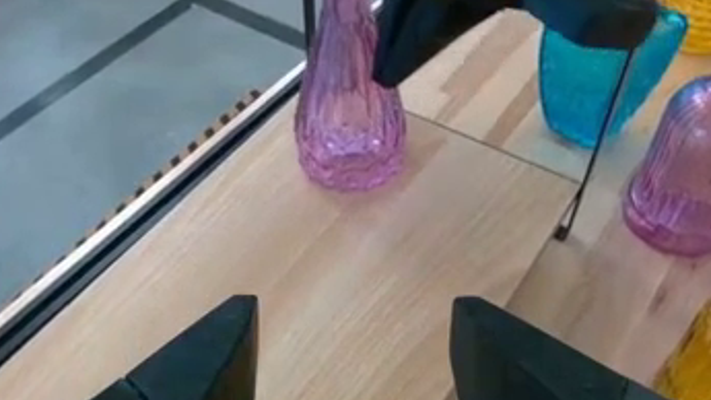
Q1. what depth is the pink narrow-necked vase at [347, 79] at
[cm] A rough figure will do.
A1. 39

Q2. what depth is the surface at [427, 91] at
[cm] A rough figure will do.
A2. 54

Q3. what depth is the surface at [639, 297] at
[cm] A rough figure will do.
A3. 41

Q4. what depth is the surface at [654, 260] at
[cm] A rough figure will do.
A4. 43

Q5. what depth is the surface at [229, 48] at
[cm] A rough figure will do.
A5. 201

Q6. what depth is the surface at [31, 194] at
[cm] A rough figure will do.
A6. 162

